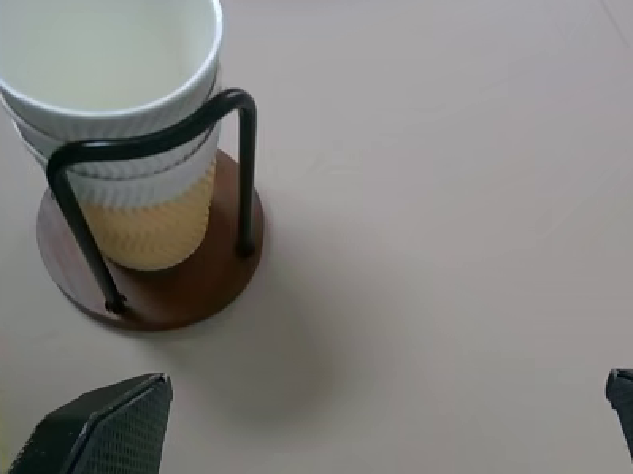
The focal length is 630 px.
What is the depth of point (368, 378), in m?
0.30
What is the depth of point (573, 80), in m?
0.38
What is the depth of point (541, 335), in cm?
31.8
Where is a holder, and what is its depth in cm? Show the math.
Location: (170, 298)
Opposite edges: (45, 261), (254, 191)
Span in pixels = √((254 - 45)² + (261 - 191)²) = 220 px
Real span ≈ 10.5 cm
Distance from the camera = focal length · real span / span in pixels = 630 · 10.5 / 220 = 30.1 cm
